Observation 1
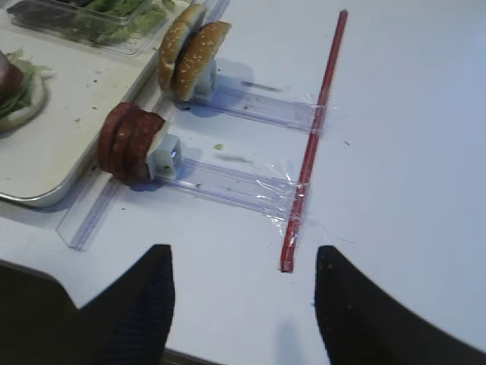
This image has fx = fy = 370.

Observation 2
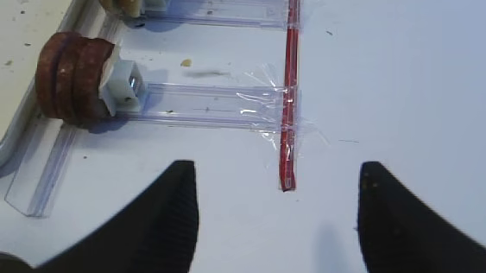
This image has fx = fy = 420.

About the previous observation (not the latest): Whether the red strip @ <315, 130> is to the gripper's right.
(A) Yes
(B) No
A
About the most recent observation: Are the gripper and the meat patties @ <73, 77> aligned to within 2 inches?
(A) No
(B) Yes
A
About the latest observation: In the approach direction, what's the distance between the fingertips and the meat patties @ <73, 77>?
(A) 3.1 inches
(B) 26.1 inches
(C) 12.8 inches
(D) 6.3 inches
D
